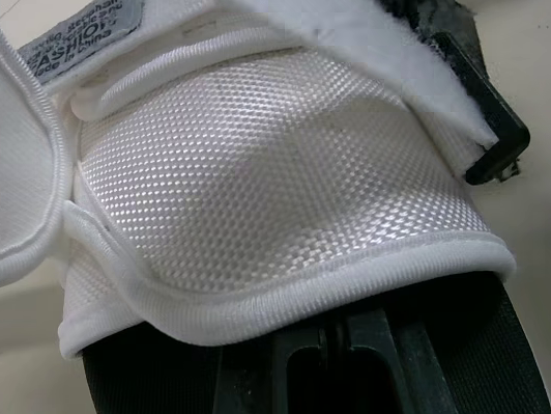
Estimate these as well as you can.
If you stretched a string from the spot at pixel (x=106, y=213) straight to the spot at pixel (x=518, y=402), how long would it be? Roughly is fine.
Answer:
8cm
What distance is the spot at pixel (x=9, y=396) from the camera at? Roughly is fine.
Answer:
10cm
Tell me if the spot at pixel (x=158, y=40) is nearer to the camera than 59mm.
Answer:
no
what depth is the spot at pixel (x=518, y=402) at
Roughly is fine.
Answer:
7cm
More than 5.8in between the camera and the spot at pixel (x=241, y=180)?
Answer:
no
